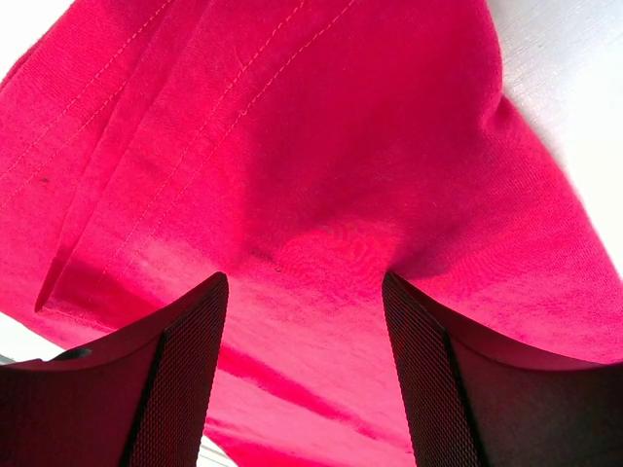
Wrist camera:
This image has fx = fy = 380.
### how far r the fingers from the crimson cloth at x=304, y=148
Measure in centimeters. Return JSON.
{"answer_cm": 5.7}

